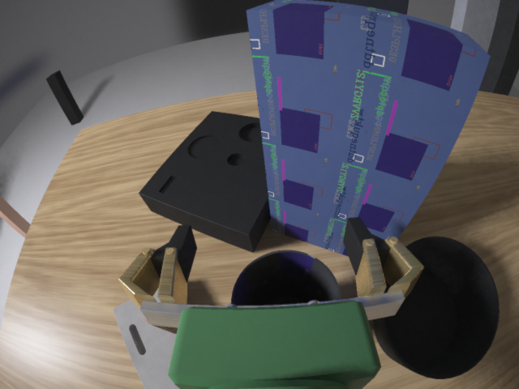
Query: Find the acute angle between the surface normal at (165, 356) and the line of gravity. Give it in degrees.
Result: about 0 deg
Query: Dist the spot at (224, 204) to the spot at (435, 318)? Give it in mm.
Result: about 240mm
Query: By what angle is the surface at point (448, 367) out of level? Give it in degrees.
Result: about 77 deg
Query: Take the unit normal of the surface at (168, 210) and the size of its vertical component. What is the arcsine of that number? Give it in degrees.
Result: about 0 deg
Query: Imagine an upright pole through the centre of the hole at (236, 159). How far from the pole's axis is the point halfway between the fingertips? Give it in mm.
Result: about 137mm
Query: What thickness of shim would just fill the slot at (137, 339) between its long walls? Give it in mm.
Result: about 8mm
